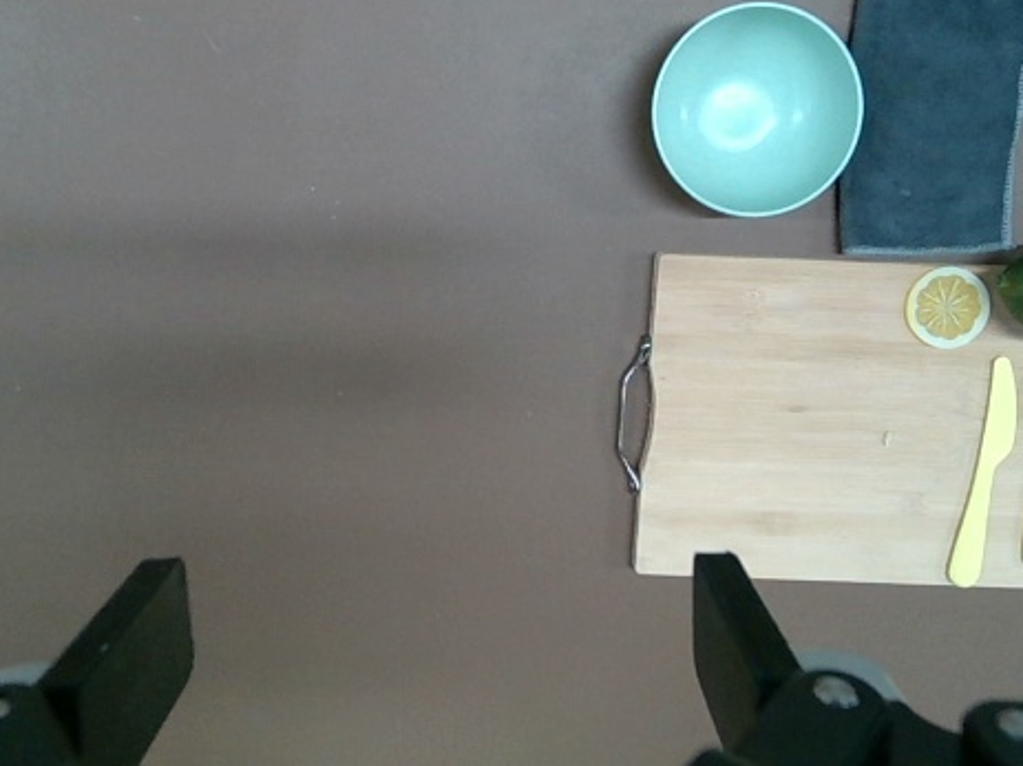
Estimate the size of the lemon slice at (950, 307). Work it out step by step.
Real size ≈ 5.7 cm
Edges: (907, 307), (988, 307)
Size in pixels = 988 − 907 = 81 px
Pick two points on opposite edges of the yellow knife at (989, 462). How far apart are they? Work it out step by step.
Real size ≈ 16.6 cm
Edges: (962, 586), (1011, 366)
Size in pixels = √((1011 − 962)² + (586 − 366)²) = 225 px
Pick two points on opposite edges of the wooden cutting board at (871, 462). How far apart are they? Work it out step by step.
Real size ≈ 23.7 cm
Edges: (867, 582), (880, 262)
Size in pixels = √((880 − 867)² + (582 − 262)²) = 320 px
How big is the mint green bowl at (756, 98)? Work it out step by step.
Real size ≈ 13.5 cm
Edges: (757, 3), (757, 215)
Size in pixels = 215 − 3 = 212 px
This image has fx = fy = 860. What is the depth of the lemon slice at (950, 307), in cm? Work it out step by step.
Depth = focal length × real size ÷ size in pixels = 860 × 5.7 ÷ 81 = 60.5 cm
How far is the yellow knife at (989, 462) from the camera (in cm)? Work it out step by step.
Depth = focal length × real size ÷ size in pixels = 860 × 16.6 ÷ 225 = 63.4 cm
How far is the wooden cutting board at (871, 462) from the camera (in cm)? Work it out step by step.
Depth = focal length × real size ÷ size in pixels = 860 × 23.7 ÷ 320 = 63.7 cm
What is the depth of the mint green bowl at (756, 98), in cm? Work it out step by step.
Depth = focal length × real size ÷ size in pixels = 860 × 13.5 ÷ 212 = 54.8 cm
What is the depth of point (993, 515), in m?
0.62
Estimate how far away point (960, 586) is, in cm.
62.3
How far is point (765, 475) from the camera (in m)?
0.61
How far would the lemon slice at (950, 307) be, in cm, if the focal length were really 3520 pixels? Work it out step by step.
Depth = focal length × real size ÷ size in pixels = 3520 × 5.7 ÷ 81 = 247.7 cm
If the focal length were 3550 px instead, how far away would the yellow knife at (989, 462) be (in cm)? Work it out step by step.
Depth = focal length × real size ÷ size in pixels = 3550 × 16.6 ÷ 225 = 261.9 cm
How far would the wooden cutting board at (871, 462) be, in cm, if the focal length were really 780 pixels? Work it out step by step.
Depth = focal length × real size ÷ size in pixels = 780 × 23.7 ÷ 320 = 57.8 cm
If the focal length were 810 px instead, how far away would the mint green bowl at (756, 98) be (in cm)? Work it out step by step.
Depth = focal length × real size ÷ size in pixels = 810 × 13.5 ÷ 212 = 51.6 cm
